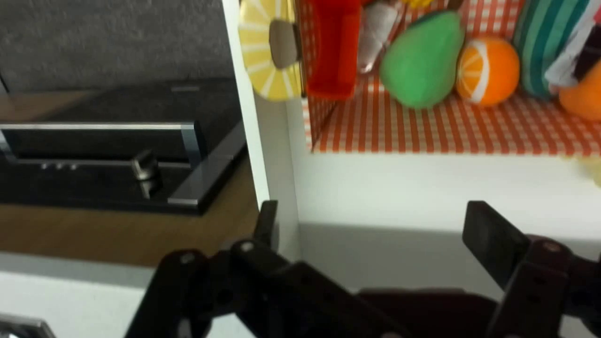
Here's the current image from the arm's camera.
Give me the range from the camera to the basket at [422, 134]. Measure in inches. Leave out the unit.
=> 11.8
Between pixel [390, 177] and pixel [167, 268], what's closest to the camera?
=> pixel [167, 268]
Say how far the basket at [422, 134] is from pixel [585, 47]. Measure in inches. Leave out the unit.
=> 5.0
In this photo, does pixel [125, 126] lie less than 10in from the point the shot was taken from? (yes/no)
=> No.
